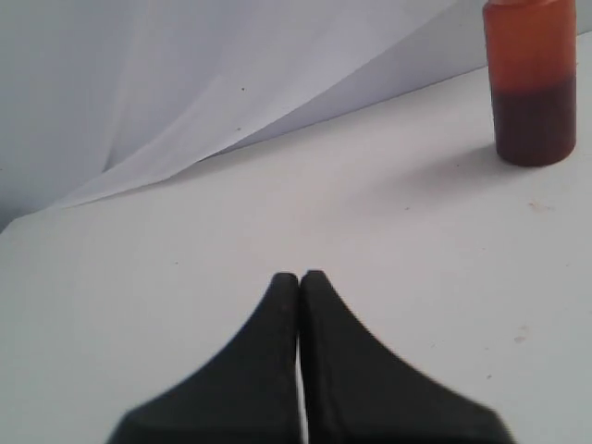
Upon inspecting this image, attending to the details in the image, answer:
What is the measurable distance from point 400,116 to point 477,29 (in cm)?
16.0

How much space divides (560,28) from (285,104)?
15.04 inches

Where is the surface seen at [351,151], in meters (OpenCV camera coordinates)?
(0.075, -0.067, 0.604)

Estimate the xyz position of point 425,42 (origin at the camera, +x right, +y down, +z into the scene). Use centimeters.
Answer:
(18.3, -22.4, 64.4)

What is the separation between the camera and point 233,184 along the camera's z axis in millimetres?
633

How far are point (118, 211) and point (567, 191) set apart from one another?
0.569 meters

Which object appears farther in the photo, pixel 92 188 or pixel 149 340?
pixel 92 188

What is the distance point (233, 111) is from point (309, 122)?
0.394 feet

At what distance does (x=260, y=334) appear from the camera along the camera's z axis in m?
0.087

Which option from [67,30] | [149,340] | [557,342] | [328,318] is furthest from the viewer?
[67,30]

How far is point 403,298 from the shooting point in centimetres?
37.2

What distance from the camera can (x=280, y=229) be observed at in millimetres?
505

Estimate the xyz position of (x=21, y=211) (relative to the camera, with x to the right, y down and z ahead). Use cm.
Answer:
(-44.8, 1.6, 75.6)

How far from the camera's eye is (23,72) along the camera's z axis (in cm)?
61.8

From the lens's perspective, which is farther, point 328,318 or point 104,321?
point 104,321

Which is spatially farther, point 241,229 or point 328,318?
point 241,229

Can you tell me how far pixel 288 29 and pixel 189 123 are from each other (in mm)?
198

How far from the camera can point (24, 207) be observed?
751mm

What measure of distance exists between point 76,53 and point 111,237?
0.248 meters

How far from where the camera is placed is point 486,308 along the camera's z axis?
34.0cm

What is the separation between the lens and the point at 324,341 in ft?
0.275

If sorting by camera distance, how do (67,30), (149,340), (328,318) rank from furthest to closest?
(67,30) > (149,340) > (328,318)

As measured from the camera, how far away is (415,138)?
1.901ft
